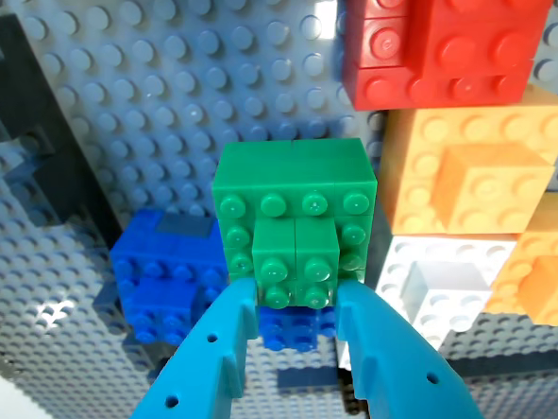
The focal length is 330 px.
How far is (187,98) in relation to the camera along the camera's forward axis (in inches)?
3.26

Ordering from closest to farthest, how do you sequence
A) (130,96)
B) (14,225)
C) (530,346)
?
(130,96)
(14,225)
(530,346)

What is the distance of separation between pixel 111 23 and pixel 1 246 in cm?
9.2

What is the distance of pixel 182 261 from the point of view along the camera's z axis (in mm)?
88

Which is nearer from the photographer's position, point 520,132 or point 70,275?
point 520,132

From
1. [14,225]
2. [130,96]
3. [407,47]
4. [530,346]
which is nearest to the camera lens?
[407,47]

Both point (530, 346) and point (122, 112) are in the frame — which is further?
point (530, 346)

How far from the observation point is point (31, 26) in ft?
0.241

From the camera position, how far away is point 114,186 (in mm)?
100

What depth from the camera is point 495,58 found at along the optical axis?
0.159 ft

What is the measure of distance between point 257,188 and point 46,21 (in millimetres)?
63

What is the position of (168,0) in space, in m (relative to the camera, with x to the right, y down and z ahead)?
(-0.024, -0.045, 0.070)

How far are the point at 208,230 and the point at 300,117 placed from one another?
0.042m

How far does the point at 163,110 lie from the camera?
84 millimetres

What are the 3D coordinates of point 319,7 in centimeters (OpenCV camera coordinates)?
(0.9, -4.4, 7.0)

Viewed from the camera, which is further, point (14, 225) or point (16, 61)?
point (14, 225)

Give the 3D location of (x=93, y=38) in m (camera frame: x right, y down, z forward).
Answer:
(-0.043, -0.040, 0.075)

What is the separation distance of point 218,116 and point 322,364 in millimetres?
124

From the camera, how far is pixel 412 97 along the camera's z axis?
60mm

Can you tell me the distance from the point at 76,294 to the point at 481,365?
0.174m

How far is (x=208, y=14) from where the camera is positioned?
72 millimetres

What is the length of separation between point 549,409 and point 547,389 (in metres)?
0.029

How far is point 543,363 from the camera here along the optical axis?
0.145 metres
